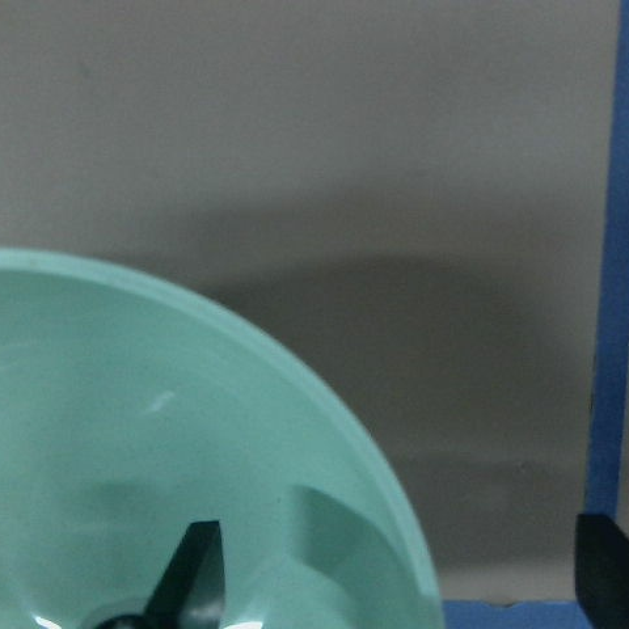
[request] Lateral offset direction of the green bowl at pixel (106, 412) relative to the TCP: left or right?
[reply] Left
